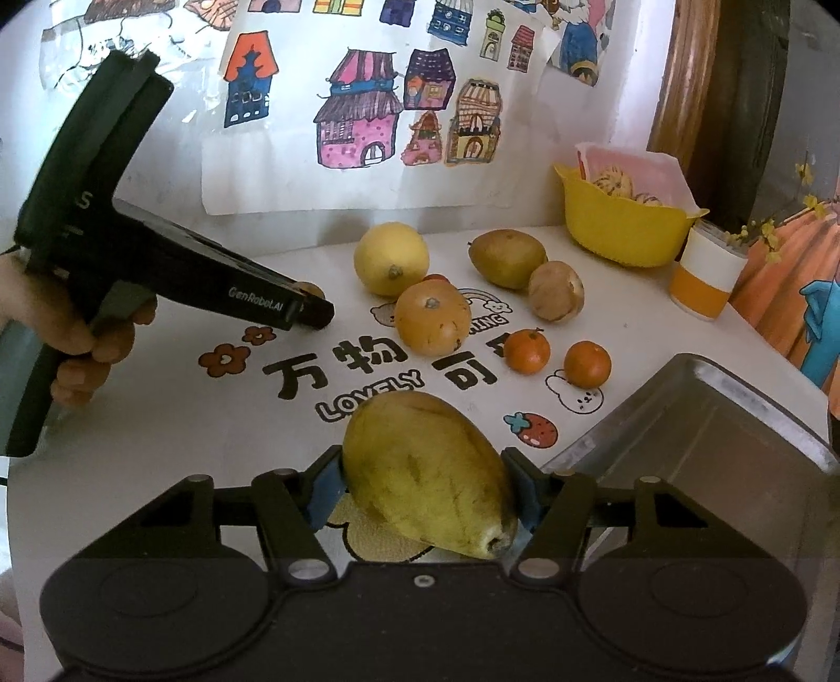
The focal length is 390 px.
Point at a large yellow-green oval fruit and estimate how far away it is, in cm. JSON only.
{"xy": [421, 470], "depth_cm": 10.9}
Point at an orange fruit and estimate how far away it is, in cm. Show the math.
Position in the image: (526, 347)
Edges: (503, 353), (550, 351)
Size in pixels = √((550 − 503)² + (353 − 351)²) = 47 px
Physical size ≈ 3.0 cm
Depth = focal length × physical size / size in pixels = 390 × 3.0 / 47 = 24.9 cm
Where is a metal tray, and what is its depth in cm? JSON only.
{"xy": [698, 429], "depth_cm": 22.6}
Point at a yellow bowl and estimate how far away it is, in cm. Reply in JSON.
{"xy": [625, 231], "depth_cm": 40.9}
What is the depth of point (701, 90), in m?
0.369
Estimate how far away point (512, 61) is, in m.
0.341
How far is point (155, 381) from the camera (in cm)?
18.7
